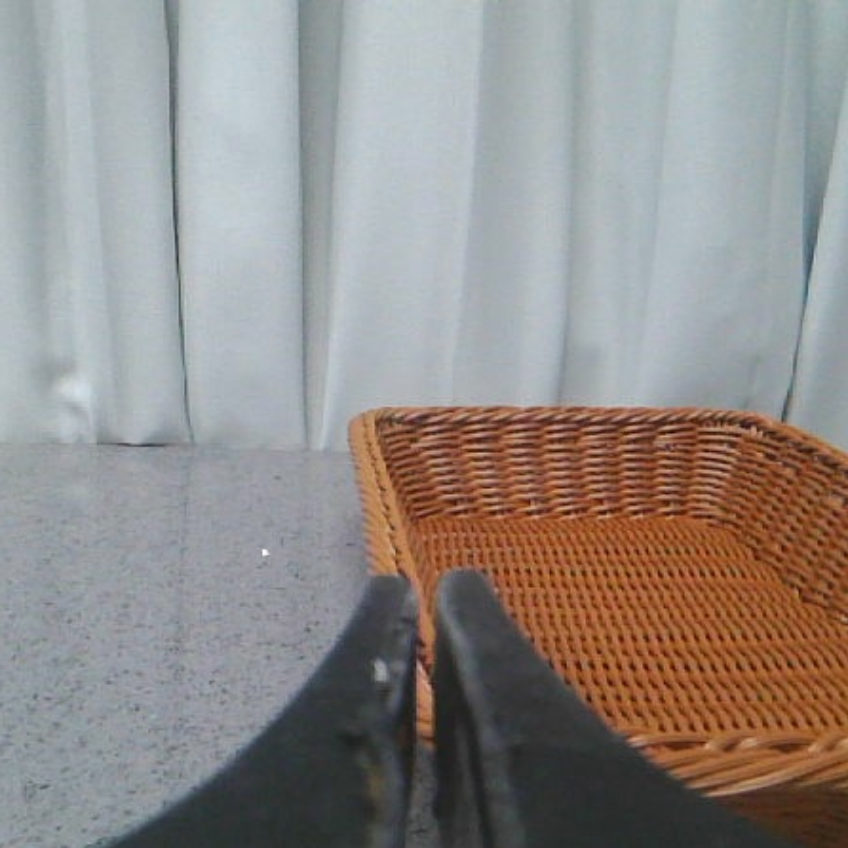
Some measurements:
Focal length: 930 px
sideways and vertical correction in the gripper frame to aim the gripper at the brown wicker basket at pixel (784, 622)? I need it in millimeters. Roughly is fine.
Right: 157 millimeters, then down: 149 millimeters
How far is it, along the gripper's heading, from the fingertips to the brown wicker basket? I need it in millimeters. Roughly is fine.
~245 millimeters
